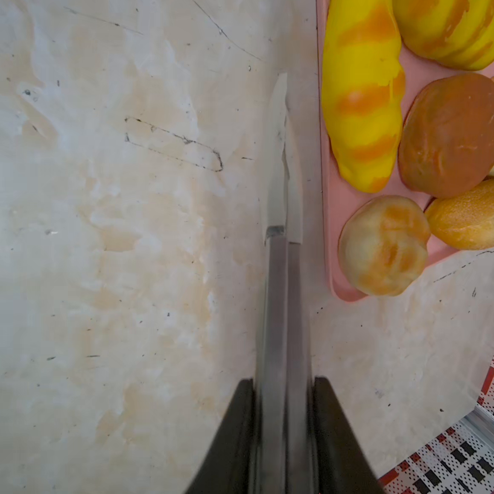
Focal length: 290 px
width of the small bun at (385, 233): 69 mm
the small bun at (385, 233) camera range: 218 mm
the brown bun at (456, 127) camera distance: 210 mm
